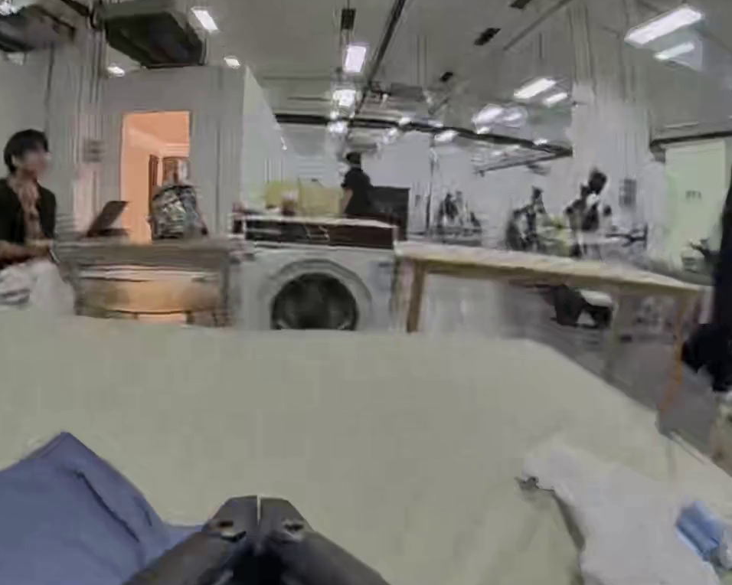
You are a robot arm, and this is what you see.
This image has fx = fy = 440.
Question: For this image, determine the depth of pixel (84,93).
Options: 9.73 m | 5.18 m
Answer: 5.18 m

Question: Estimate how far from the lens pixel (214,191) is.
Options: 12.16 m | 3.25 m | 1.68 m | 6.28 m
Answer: 6.28 m

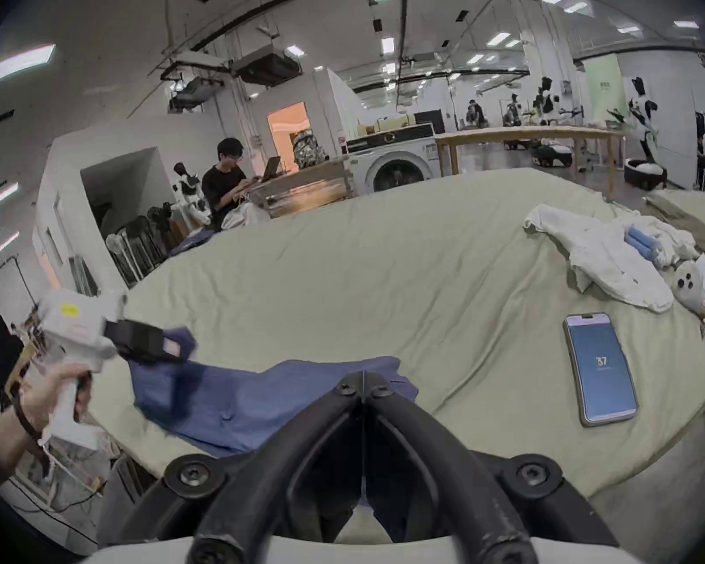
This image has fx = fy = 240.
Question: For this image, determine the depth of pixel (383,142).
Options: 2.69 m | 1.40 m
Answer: 1.40 m

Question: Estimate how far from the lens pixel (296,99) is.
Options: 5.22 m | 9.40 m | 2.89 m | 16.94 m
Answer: 5.22 m

